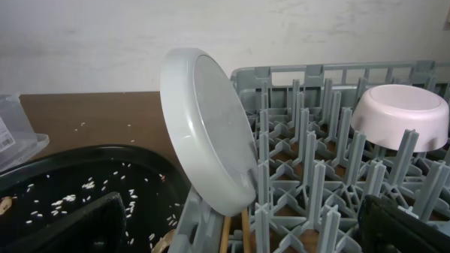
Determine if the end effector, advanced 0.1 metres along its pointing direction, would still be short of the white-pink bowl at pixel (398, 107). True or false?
True.

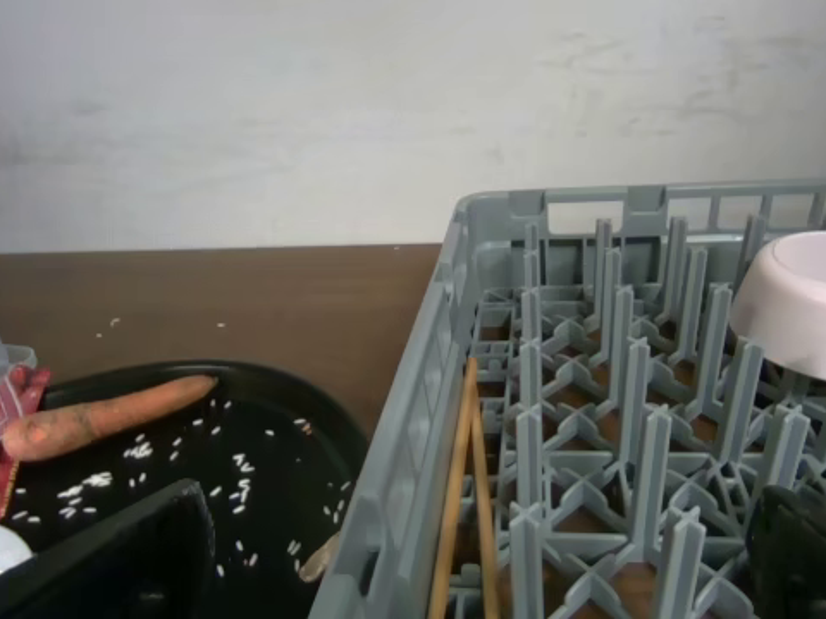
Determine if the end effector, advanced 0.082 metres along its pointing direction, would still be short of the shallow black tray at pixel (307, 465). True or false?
True.

